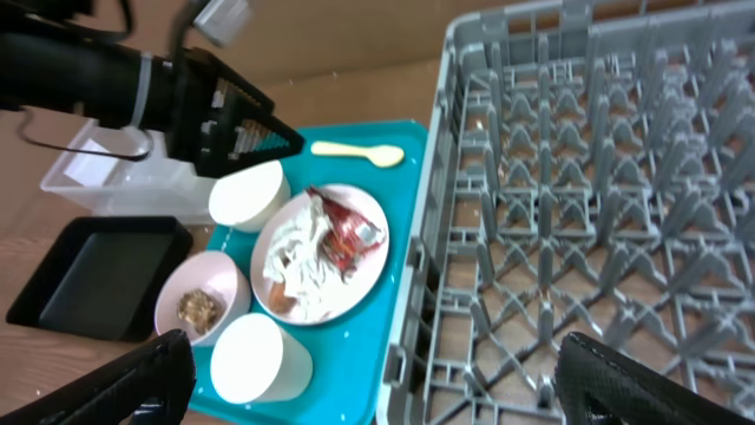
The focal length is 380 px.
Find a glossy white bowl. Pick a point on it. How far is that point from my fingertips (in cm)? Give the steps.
Where the fingertips would meet: at (373, 351), depth ≈ 9.5 cm
Glossy white bowl: at (250, 194), depth ≈ 53.8 cm
Forward = object depth - fingertip depth = 53.8 - 9.5 = 44.3 cm
Right of the fingertips ≈ -17.3 cm
Down from the fingertips ≈ -5.8 cm
Distance = √(forward² + right² + down²) = √(44.3² + (-17.3)² + (-5.8)²) = 47.9 cm
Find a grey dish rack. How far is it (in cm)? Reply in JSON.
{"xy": [583, 226], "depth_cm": 39.4}
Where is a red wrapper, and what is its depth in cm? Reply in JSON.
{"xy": [352, 237], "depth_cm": 47.2}
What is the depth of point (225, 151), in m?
0.283
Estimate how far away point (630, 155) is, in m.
0.418
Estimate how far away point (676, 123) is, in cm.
40.3
